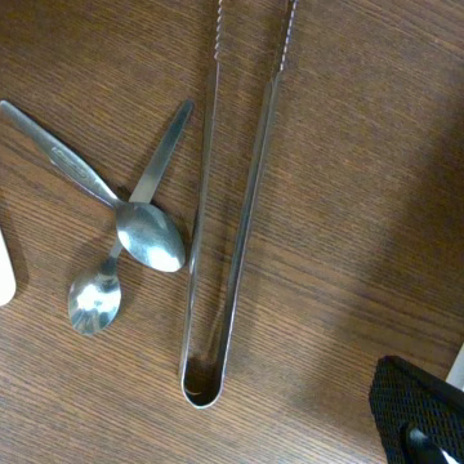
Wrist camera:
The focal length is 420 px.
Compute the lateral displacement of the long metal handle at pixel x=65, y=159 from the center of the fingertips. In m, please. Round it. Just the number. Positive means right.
-0.06

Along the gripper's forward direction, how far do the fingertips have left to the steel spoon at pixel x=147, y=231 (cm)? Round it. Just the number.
13

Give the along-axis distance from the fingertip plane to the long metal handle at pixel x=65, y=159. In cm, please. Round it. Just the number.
15

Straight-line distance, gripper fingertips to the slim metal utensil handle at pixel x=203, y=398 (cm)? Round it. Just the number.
15

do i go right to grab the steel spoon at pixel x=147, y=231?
no

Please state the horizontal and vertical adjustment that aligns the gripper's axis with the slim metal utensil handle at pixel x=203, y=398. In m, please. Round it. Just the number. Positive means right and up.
(0.02, -0.11)

